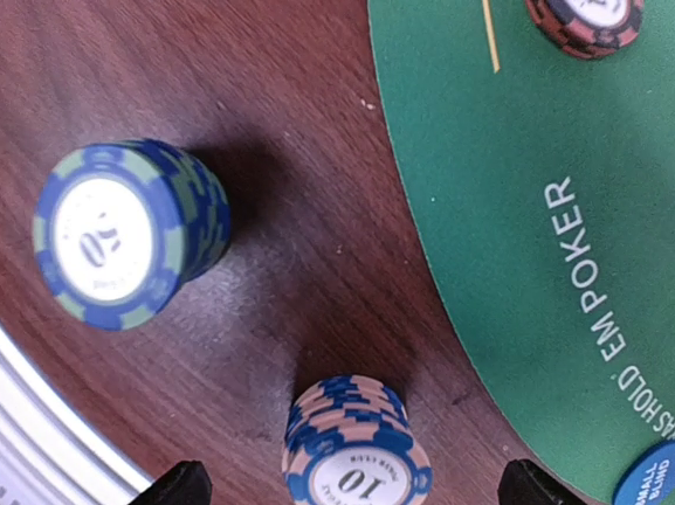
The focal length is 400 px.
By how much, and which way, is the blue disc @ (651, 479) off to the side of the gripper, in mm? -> Right: 147 mm
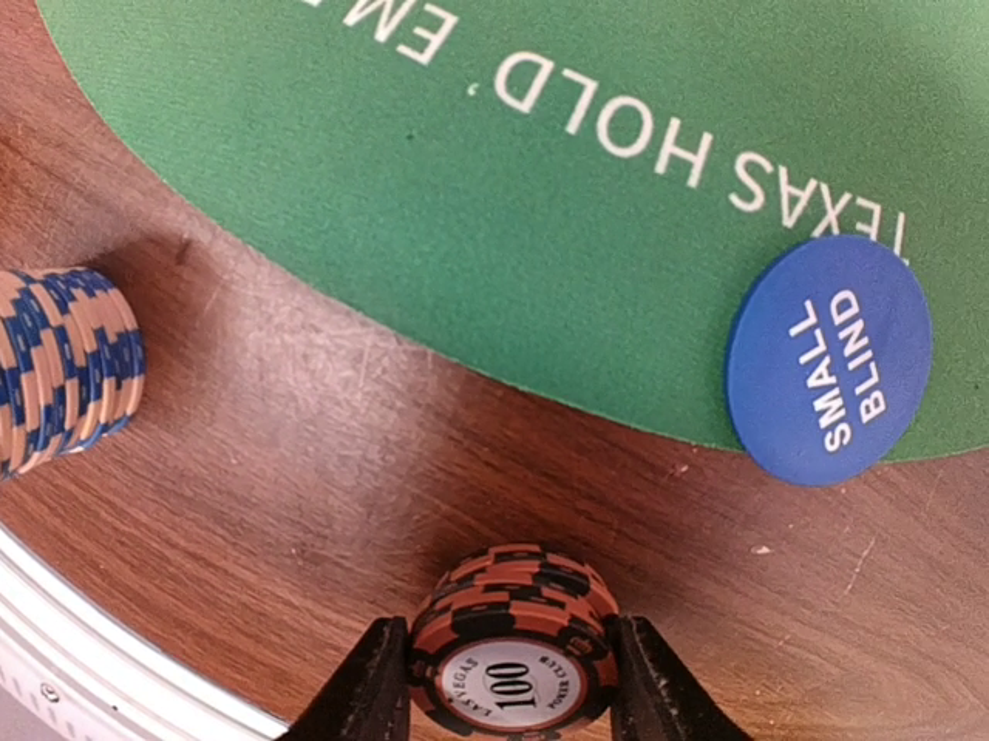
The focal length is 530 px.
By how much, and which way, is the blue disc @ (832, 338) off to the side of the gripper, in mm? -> Right: 58 mm
